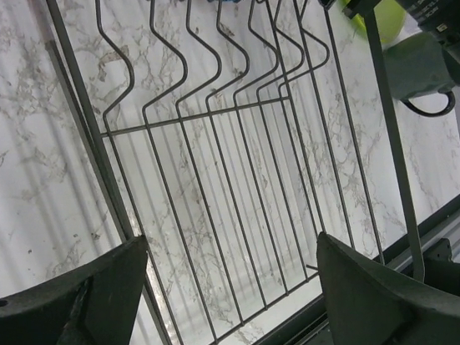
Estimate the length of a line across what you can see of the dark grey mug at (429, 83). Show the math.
Physical size ≈ 12.2 cm
Opposite edges: (393, 46), (453, 108)
Size in the image = √((453 - 393)² + (108 - 46)²) = 86 px
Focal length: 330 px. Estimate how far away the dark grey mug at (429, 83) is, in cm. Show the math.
Depth = focal length × physical size / size in the image = 330 × 12.2 / 86 = 46.8 cm
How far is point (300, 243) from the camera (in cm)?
37.8
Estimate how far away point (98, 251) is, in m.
0.253
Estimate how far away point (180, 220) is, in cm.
29.3
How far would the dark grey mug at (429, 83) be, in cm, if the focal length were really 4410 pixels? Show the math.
Depth = focal length × physical size / size in the image = 4410 × 12.2 / 86 = 625.6 cm
